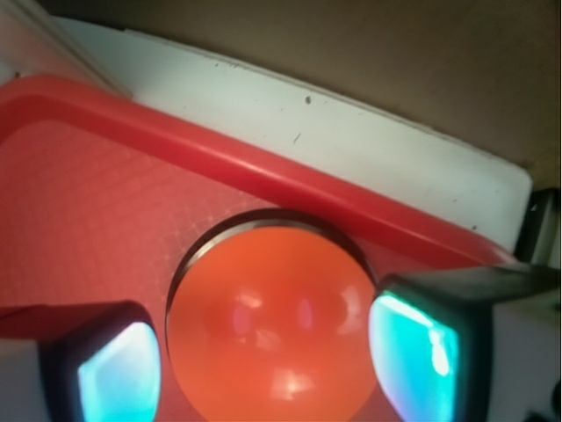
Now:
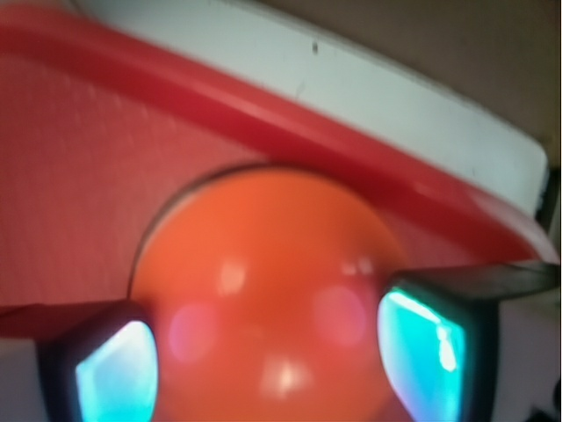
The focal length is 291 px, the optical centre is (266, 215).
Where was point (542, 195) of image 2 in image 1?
[526, 214]
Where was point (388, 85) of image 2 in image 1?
[373, 129]
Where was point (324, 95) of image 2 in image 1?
[317, 142]
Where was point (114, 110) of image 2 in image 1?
[143, 166]
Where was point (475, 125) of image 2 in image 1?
[456, 158]
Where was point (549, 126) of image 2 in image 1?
[530, 152]
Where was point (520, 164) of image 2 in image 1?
[502, 190]
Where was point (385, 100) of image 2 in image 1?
[371, 143]
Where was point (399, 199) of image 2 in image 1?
[384, 231]
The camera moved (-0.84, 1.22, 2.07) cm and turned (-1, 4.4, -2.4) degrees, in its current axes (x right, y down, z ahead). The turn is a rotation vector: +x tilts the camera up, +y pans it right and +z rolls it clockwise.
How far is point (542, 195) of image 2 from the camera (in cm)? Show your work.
In image 1: (526, 214)
Lens distortion: too large to triangulate
Estimated depth ≈ 11.6 cm
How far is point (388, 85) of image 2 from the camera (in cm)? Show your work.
In image 1: (373, 129)
Lens distortion: small
Without the rotation = (373, 129) rotated by (1, -4.4, 2.4) degrees = (352, 130)
Disparity in y = 130 − 85 = 45 px
Pixels from centre = 130 − 215 = -85 px
Depth = (focal length × move down − pixels from centre × move ahead) ÷ disparity = (291 × 1.22 − (-85) × 2.07) ÷ 45 = (355.02 − (-175.95)) ÷ 45 = 530.97 ÷ 45 = 11.8 cm
